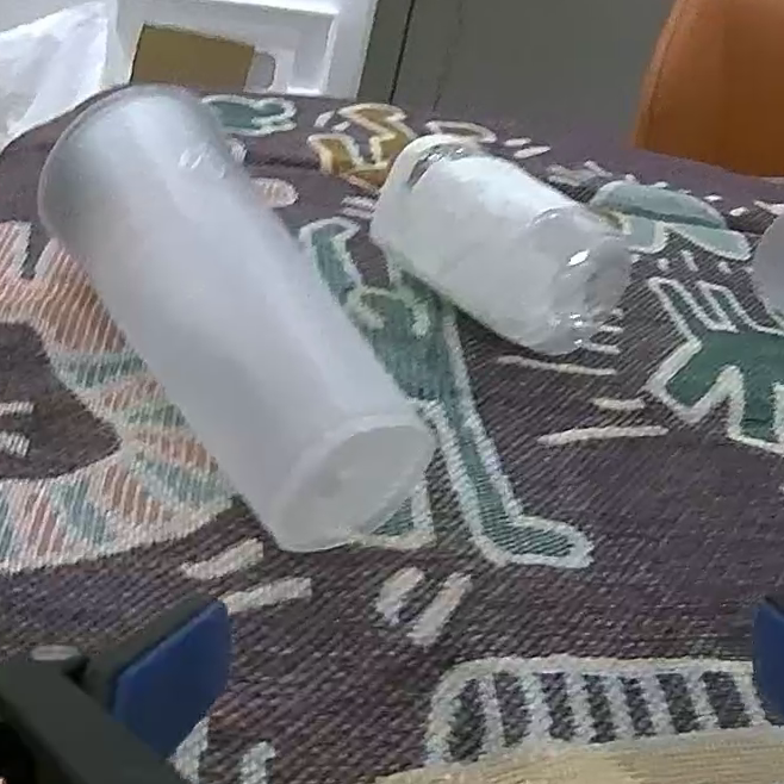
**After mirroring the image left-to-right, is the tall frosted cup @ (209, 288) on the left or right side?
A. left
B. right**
B. right

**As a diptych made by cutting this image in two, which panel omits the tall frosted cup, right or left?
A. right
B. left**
A. right

